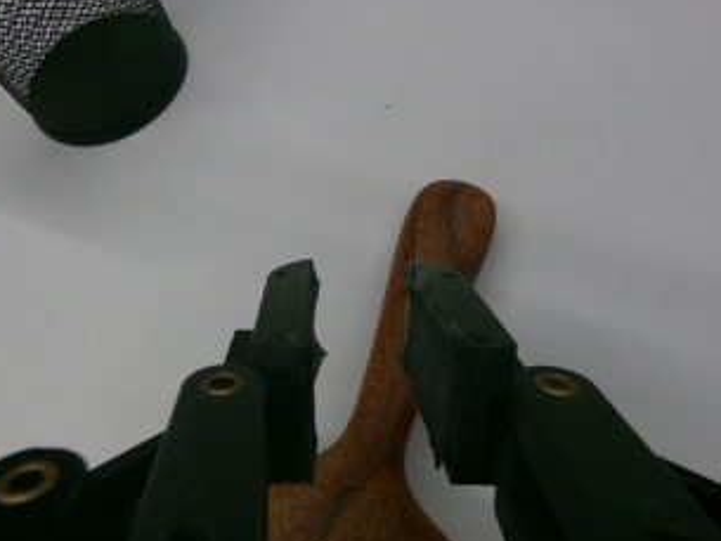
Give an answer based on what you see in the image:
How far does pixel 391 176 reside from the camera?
0.205 meters

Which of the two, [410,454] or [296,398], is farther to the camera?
[410,454]

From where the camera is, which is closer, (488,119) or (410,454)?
(410,454)

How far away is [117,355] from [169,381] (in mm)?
25

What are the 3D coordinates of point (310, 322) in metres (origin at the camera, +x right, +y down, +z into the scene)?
(-0.008, 0.008, 0.083)

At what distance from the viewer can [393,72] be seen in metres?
0.227

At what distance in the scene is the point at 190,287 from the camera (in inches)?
7.63

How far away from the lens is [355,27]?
0.790 feet

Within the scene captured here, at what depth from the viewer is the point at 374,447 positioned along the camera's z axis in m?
0.136

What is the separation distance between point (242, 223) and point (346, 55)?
0.309 ft

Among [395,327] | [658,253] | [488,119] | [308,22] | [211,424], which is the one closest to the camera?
[211,424]

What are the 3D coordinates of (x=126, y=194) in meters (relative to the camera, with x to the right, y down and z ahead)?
(-0.102, -0.033, 0.216)

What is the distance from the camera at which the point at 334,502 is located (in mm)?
128

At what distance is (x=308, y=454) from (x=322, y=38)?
0.213 metres

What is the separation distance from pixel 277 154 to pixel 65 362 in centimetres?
11.8

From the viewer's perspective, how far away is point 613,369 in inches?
6.58

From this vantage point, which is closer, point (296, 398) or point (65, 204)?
point (296, 398)

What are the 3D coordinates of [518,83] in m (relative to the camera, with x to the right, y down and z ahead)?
(0.064, -0.077, 0.216)

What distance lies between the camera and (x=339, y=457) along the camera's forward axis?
136 mm

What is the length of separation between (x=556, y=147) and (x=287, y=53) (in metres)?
0.128

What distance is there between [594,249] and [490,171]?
0.047 m

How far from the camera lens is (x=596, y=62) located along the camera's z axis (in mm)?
216

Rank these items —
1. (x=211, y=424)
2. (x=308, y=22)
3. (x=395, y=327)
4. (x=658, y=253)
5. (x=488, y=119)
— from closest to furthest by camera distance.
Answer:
1. (x=211, y=424)
2. (x=395, y=327)
3. (x=658, y=253)
4. (x=488, y=119)
5. (x=308, y=22)
